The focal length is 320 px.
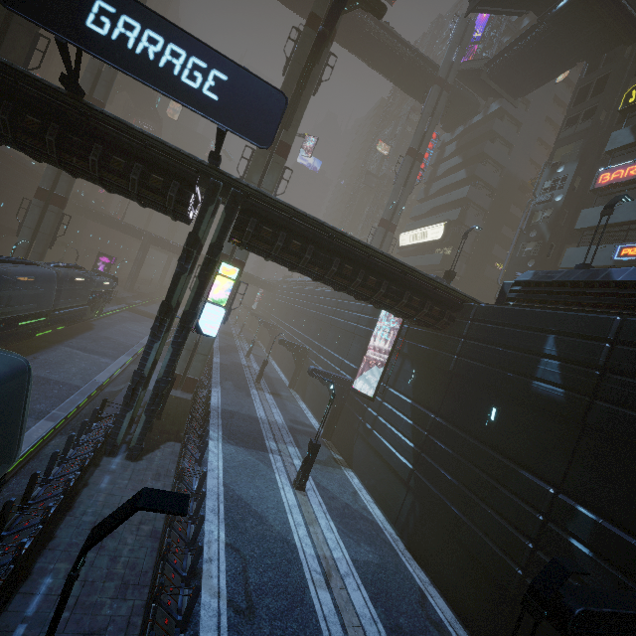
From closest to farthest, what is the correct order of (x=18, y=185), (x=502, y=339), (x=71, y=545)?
(x=71, y=545)
(x=502, y=339)
(x=18, y=185)

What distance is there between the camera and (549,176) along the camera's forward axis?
93.6 ft

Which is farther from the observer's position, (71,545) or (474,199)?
(474,199)

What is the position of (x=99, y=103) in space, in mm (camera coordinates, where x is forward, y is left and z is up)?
(27938, 19163, 18814)

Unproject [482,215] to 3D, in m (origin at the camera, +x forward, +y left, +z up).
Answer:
(40.97, -21.19, 13.25)

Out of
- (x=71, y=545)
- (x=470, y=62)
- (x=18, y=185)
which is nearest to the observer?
(x=71, y=545)

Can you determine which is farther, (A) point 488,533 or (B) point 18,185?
(B) point 18,185

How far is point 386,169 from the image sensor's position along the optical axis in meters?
66.7

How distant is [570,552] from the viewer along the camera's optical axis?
928cm

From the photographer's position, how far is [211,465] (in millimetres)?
15062

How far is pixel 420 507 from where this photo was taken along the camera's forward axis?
14859 mm

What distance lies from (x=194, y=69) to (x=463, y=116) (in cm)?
4442

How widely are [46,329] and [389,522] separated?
28810 mm

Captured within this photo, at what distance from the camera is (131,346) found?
3216 centimetres

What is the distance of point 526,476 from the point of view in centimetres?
1107

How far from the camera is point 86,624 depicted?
714cm

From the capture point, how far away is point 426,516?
47.2ft

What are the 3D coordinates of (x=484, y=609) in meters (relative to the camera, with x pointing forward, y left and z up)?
(10.97, -5.74, -10.06)

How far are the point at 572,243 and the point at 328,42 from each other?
24.4 meters

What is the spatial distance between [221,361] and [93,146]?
2696cm

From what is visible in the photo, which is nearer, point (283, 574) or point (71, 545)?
point (71, 545)

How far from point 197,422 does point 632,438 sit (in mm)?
18112

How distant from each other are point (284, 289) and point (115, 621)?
177ft
